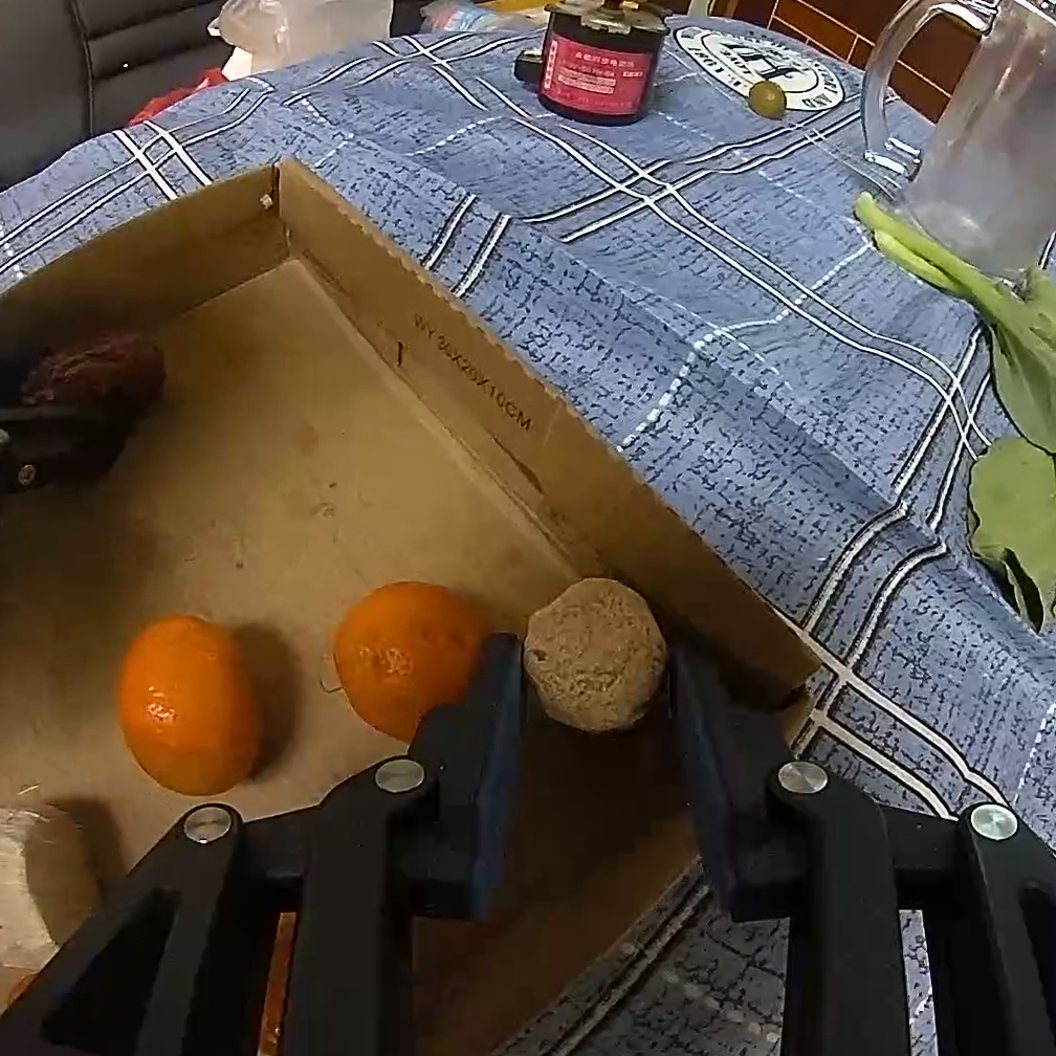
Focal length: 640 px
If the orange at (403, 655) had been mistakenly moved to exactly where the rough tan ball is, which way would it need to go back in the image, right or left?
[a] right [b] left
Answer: b
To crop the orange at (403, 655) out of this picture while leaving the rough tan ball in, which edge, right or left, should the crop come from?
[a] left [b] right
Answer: a
